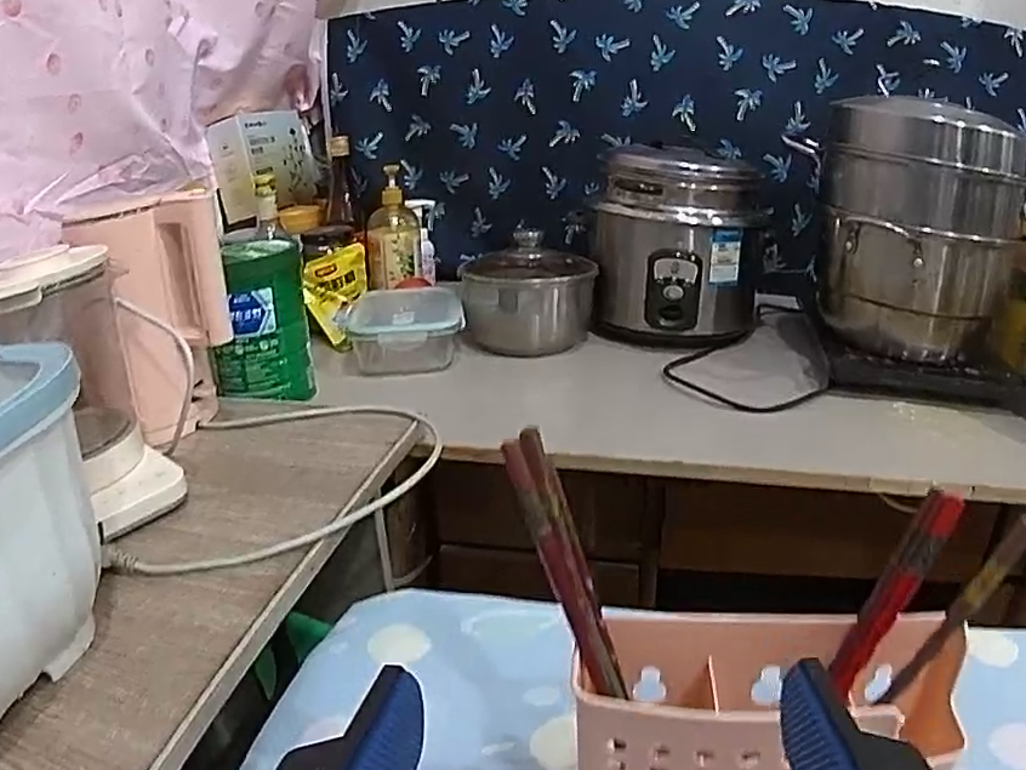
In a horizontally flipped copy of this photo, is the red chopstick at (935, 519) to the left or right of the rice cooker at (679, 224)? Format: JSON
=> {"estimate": "left"}
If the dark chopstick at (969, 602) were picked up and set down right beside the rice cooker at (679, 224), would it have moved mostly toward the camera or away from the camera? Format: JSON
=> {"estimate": "away from the camera"}
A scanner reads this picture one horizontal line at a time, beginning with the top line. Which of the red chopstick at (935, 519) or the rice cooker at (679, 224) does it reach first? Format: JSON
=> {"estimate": "the rice cooker"}
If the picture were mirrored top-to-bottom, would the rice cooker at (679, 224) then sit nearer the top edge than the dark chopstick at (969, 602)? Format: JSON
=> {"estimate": "no"}
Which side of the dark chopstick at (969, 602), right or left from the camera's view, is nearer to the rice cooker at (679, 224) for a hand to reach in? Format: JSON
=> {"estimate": "left"}
